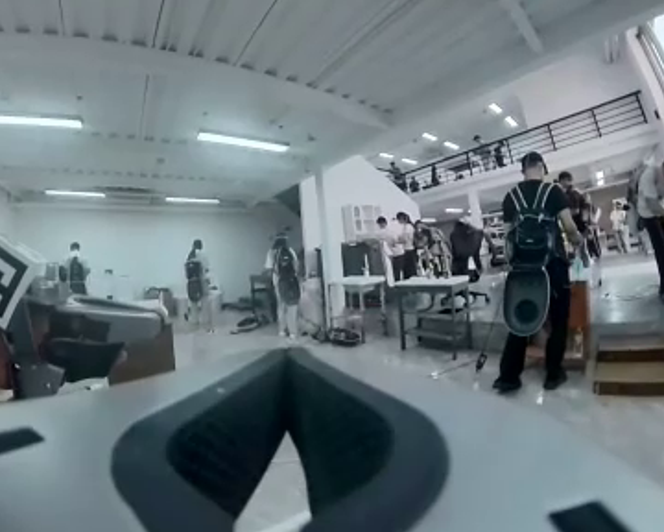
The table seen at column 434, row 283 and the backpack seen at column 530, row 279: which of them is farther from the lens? the table
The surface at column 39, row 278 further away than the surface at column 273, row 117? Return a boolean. false
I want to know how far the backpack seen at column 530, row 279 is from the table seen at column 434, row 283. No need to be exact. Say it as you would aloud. four feet
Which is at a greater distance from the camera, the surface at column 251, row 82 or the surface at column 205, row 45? the surface at column 251, row 82
